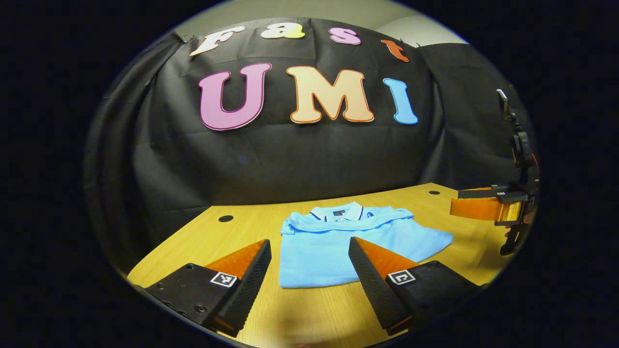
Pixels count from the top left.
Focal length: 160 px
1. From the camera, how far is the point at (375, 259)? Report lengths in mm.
99 mm
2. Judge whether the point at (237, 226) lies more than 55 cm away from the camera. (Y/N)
N
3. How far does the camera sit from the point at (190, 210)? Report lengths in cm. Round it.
55 cm
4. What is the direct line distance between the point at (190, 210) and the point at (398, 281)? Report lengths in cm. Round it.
79 cm
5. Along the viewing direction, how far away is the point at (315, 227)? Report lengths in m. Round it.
0.37 m
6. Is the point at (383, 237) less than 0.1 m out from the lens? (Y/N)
N
